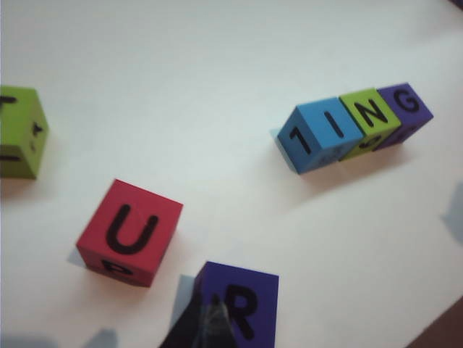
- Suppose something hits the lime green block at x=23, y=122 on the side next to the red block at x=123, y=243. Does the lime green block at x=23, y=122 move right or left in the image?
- Left
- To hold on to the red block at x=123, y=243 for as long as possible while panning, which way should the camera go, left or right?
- Left
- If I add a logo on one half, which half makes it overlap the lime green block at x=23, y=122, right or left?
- Left
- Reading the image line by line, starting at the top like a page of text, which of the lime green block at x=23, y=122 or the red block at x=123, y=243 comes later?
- The red block
